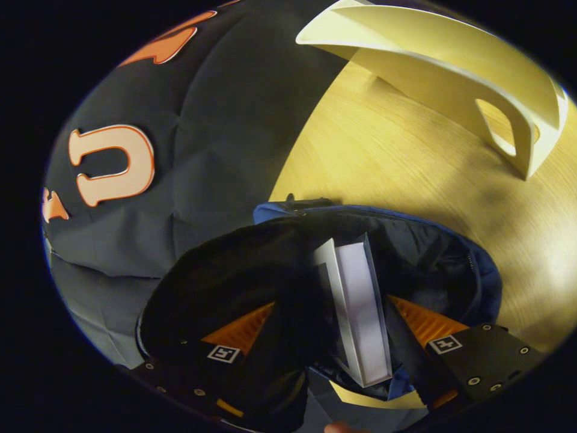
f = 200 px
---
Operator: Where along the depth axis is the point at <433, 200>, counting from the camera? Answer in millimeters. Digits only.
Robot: 169
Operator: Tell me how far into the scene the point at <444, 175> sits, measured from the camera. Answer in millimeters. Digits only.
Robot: 156
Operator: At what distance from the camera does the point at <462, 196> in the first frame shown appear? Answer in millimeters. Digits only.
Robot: 137
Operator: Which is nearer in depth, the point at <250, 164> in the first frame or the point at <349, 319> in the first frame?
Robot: point at <349, 319> in the first frame
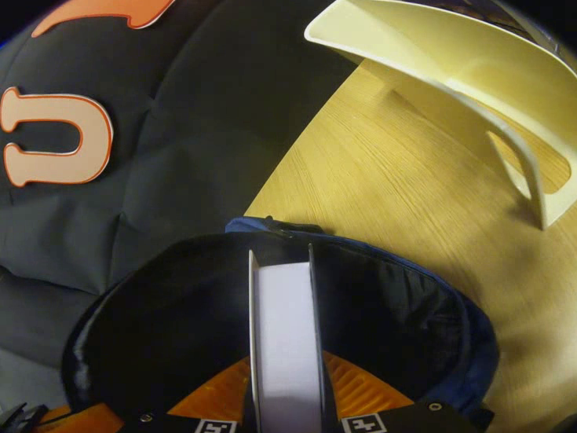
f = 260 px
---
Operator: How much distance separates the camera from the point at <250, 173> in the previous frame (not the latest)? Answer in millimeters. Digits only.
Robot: 546
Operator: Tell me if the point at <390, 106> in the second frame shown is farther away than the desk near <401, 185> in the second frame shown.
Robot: Yes.
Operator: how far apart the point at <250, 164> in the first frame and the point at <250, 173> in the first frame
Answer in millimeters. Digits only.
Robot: 34
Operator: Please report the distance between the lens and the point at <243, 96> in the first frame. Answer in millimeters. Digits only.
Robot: 345
